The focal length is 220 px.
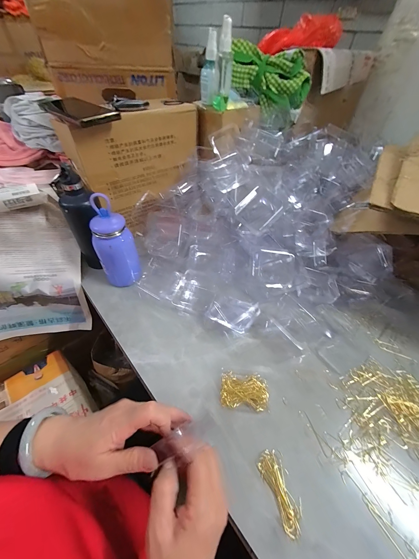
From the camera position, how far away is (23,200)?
1.286 ft

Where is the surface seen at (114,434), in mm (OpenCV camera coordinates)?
(-96, 156, 223)

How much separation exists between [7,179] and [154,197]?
28.5 centimetres

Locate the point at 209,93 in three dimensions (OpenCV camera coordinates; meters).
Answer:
(0.000, -0.427, 0.507)

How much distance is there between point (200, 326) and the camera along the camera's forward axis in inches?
16.89

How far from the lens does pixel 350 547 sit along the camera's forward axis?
0.252 metres

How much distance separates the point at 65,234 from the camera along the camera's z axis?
0.486 m

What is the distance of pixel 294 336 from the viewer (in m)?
0.425

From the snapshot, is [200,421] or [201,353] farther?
[201,353]

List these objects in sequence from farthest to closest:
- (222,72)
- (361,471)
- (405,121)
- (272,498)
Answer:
1. (405,121)
2. (222,72)
3. (361,471)
4. (272,498)

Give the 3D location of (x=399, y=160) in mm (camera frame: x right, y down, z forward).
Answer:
(392, -245, 456)

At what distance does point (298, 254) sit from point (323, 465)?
1.149 feet

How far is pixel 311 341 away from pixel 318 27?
30.05 inches

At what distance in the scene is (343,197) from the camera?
54.2 cm

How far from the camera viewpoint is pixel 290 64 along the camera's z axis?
0.513 m

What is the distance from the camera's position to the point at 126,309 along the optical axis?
1.482ft

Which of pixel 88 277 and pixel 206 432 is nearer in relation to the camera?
pixel 206 432

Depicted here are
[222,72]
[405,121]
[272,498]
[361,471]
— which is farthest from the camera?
[405,121]

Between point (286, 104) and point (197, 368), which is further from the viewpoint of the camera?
point (286, 104)

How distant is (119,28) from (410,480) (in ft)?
3.392

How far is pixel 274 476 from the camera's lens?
285 millimetres

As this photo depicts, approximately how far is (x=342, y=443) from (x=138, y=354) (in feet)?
1.110

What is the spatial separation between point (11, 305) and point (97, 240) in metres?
0.282
